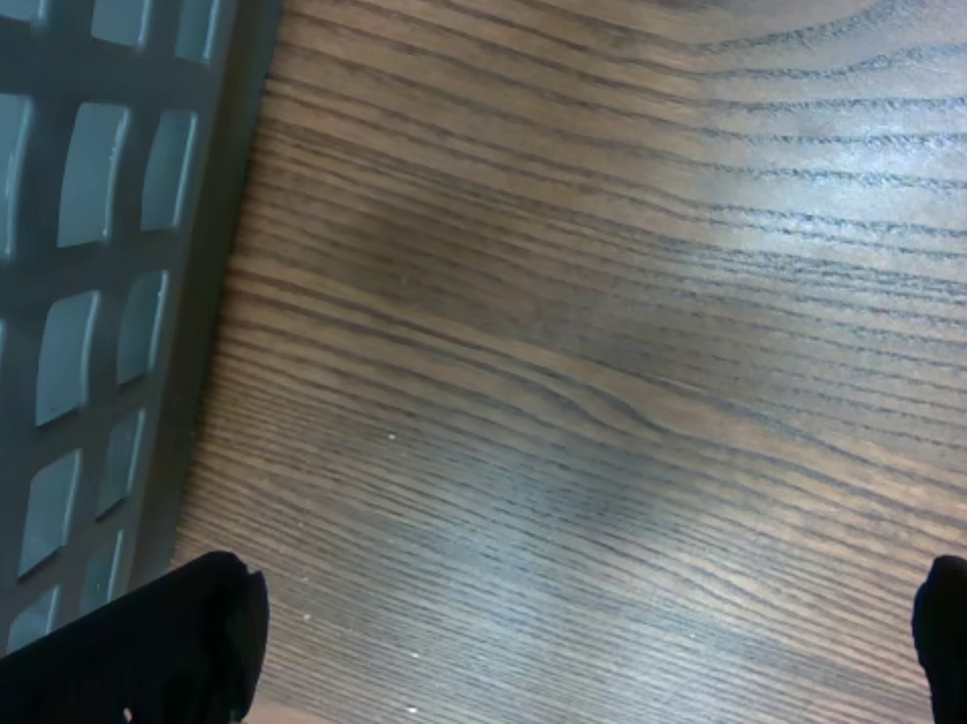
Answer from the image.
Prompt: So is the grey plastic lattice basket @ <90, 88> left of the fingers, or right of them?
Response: left

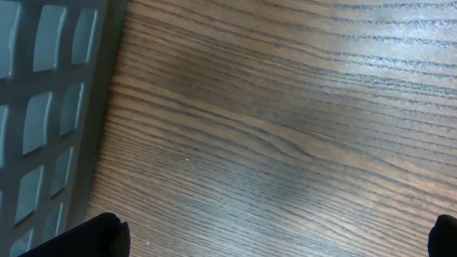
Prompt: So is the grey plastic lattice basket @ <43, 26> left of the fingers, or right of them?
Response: left

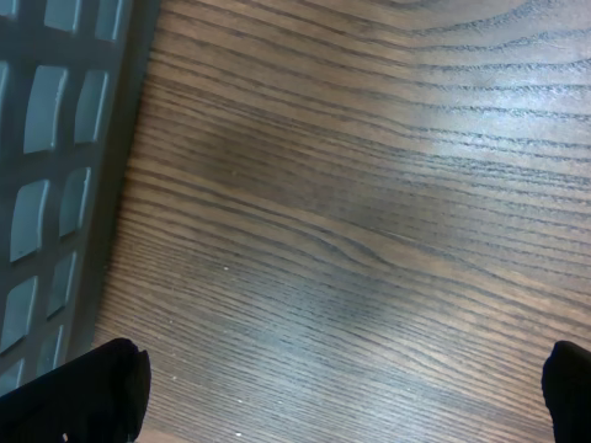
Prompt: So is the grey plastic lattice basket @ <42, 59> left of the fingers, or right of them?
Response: left

